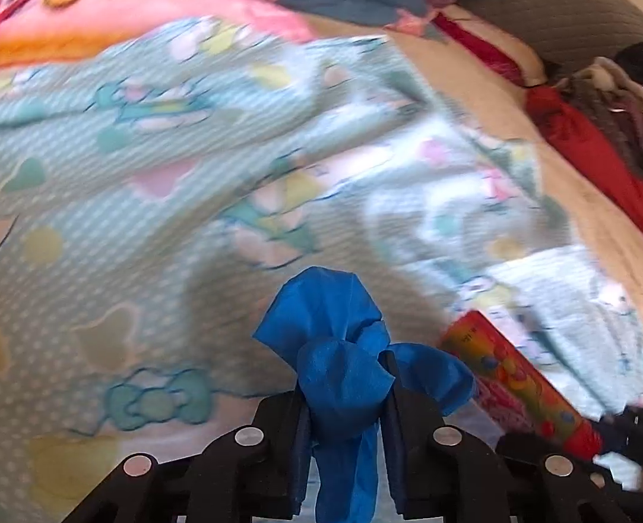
Input: How far from the camera would you say pixel x=512, y=260 is?
Output: Approximately 24.5 cm.
Input: Pixel x=423, y=301 is how far from the camera?
Output: Approximately 19.8 cm.
Input: depth from camera for pixel x=159, y=137
Output: Approximately 20.4 cm.
Input: How far into the scene is pixel x=303, y=332, counting from the camera?
Output: Approximately 10.5 cm.
Input: Camera-to-pixel x=271, y=110 range?
Output: Approximately 24.7 cm.
Input: 5.1 cm — is pixel x=165, y=458 closer than that to the camera?
Output: No.
Input: In this picture, how far from the camera is pixel x=427, y=469?
Output: Approximately 6.8 cm.
